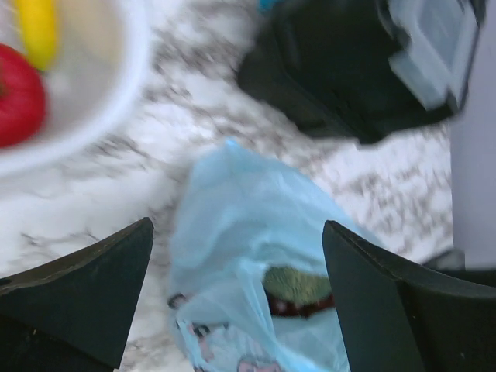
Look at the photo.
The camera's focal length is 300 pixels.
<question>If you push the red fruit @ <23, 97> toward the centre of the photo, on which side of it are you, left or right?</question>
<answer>left</answer>
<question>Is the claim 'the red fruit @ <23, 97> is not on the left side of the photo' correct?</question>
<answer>no</answer>
